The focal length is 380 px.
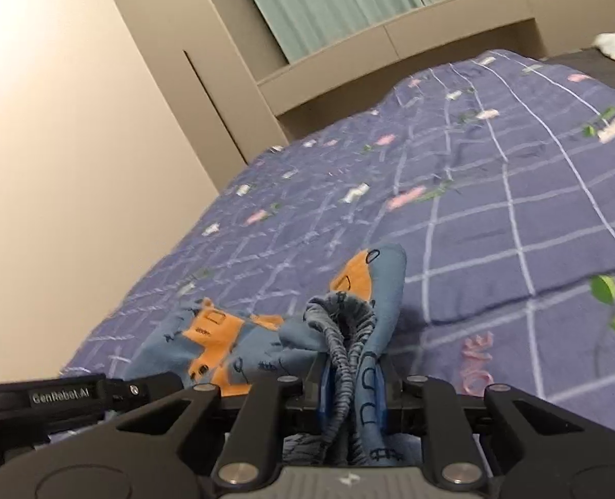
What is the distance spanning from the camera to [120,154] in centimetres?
168.3

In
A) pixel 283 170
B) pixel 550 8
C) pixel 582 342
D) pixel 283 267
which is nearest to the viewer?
pixel 582 342

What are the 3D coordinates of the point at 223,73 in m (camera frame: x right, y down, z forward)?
(-0.465, -0.931, 1.840)

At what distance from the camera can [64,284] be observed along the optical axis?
4.278 ft

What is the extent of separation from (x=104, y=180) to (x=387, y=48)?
143.1cm

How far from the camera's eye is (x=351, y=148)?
2.698ft

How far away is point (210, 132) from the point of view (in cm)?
204.8

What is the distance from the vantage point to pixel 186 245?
2.675 ft

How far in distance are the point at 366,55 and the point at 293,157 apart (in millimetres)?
874

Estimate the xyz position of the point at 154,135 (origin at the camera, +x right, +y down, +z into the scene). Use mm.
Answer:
(-844, -622, 1900)

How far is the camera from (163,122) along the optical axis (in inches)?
77.64

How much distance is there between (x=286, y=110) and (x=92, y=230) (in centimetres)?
110.5

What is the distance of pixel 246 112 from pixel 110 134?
722 millimetres

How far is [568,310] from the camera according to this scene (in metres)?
0.166

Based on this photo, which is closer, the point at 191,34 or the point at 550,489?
the point at 550,489

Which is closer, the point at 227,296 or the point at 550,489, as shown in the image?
the point at 550,489

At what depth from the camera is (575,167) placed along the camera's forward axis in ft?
0.915
